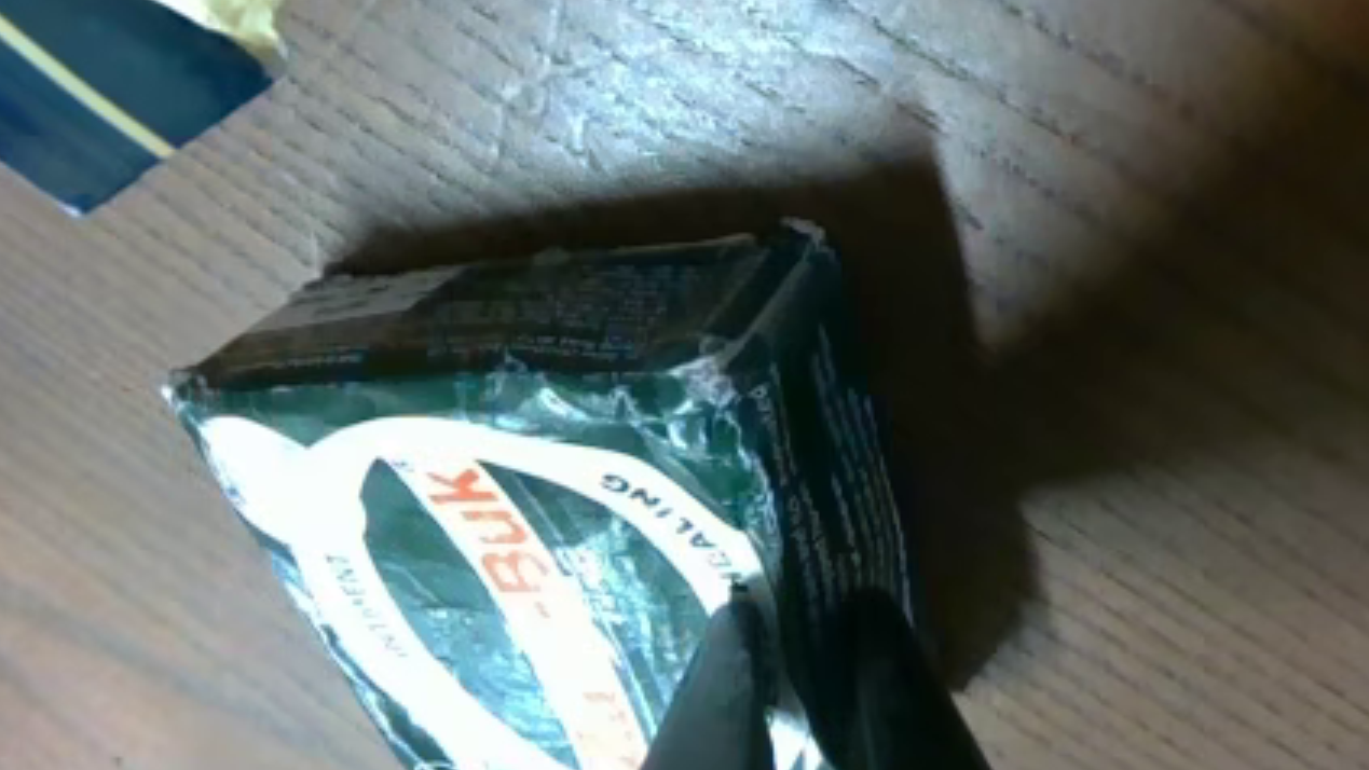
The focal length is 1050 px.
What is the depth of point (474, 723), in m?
0.107
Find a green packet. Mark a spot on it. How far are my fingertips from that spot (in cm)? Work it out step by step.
Where the fingertips would meet: pixel (777, 685), depth ≈ 9.5 cm
Green packet: pixel (542, 444), depth ≈ 8.3 cm
Forward = object depth - fingertip depth = 8.3 - 9.5 = -1.2 cm
Right of the fingertips ≈ -1.9 cm
Down from the fingertips ≈ -2.3 cm
Total distance = √(forward² + right² + down²) = √((-1.2)² + (-1.9)² + (-2.3)²) = 3.2 cm
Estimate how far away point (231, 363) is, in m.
0.096
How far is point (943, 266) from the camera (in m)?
0.091
